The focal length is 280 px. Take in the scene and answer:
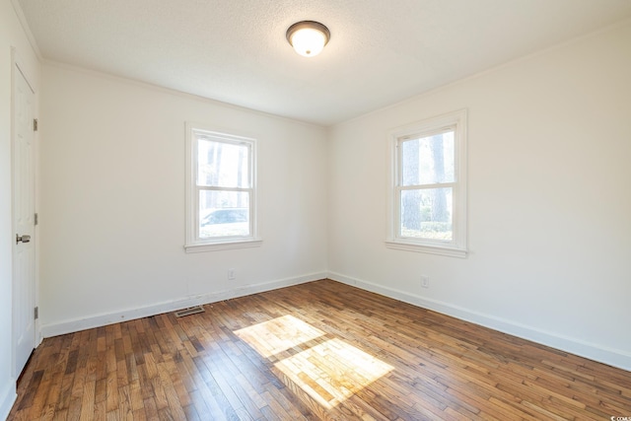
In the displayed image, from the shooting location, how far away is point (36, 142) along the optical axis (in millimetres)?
2504

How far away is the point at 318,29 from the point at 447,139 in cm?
195

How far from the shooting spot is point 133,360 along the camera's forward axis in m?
2.23

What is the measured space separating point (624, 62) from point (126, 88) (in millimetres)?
4377

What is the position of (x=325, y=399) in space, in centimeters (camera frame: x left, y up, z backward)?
(-6, -119, -178)

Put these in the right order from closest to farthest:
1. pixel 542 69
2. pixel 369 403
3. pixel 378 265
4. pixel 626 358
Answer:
pixel 369 403 < pixel 626 358 < pixel 542 69 < pixel 378 265

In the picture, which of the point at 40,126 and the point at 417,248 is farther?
the point at 417,248

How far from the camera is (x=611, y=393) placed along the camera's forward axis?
1.84 m

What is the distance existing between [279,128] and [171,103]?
1.48 meters

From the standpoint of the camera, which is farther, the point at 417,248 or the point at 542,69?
the point at 417,248

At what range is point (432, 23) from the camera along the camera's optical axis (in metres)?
2.09

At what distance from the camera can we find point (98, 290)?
2850mm

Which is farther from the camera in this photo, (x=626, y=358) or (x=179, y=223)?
(x=179, y=223)

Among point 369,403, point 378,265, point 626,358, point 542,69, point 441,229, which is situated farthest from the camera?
point 378,265

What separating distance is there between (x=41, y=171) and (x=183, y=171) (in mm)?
1218

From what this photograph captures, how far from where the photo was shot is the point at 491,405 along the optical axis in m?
1.72

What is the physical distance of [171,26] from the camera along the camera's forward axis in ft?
6.97

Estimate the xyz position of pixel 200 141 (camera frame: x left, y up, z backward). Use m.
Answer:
(1.44, 0.87, -3.57)

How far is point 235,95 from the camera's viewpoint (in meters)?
3.40

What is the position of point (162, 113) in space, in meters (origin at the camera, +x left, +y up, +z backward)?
(1.73, 1.09, -3.21)

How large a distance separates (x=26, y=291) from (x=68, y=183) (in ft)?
3.33

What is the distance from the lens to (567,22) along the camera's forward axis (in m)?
2.10

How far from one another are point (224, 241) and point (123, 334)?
143 cm
